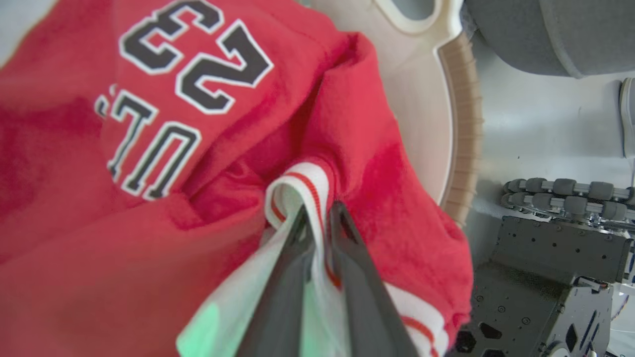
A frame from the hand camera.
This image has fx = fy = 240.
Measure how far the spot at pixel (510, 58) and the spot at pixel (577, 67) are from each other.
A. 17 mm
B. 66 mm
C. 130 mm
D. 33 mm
B
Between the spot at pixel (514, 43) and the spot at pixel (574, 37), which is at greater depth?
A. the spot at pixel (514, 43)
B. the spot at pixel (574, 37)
A
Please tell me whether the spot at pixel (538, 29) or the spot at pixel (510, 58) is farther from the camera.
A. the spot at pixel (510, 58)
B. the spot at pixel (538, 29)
A
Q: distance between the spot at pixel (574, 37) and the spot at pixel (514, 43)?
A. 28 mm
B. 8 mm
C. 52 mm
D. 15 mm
C
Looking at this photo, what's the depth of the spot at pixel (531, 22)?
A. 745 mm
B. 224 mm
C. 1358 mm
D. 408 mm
B
